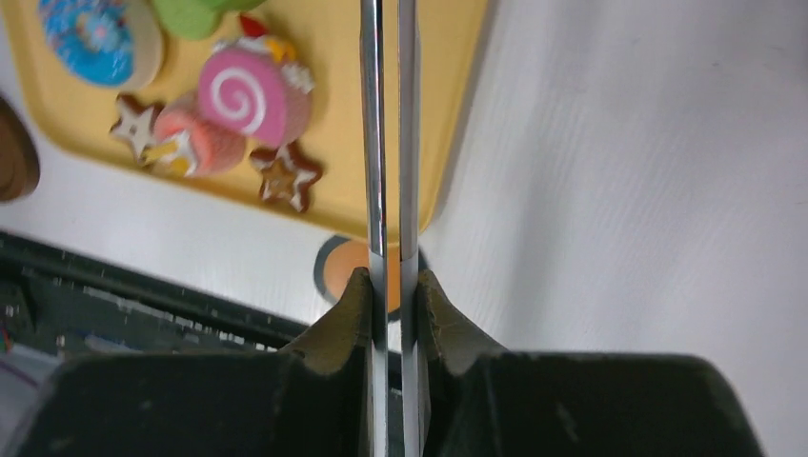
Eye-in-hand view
Dragging the blue doughnut to the left in the image: away from the centre or toward the centre?
a) toward the centre b) away from the centre
b
To bring the blue doughnut to the middle of the view, should the image content be dragged left or right?
a) right b) left
a
